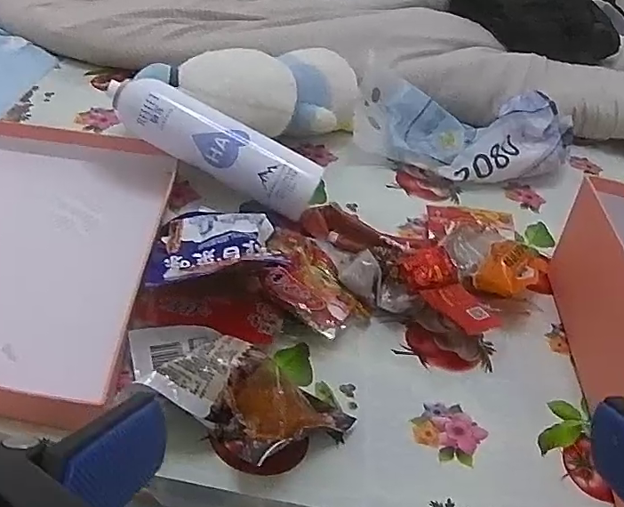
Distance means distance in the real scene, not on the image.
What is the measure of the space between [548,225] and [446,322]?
243 millimetres

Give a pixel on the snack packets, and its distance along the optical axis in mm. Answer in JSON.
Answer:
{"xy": [347, 277], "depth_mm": 554}

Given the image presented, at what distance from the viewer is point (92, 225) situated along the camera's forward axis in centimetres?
59.5

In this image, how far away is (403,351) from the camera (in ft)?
1.761

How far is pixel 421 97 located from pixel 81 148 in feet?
1.393

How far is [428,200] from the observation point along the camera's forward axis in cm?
73.1

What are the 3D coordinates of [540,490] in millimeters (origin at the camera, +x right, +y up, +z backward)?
(160, -171, -434)

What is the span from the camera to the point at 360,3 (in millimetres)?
959

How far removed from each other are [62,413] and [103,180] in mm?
313

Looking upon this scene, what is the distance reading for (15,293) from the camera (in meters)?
0.506

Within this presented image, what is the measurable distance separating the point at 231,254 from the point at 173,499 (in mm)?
208

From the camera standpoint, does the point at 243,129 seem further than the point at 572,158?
No

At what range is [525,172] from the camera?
778 mm

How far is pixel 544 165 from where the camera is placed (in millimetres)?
790

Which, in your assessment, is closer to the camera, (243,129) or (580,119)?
(243,129)

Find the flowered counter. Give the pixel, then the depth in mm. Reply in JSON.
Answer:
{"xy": [427, 402], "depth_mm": 495}

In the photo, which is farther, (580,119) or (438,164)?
(580,119)

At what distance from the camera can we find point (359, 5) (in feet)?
3.135

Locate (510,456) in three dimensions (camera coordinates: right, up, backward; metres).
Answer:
(0.144, -0.151, -0.459)
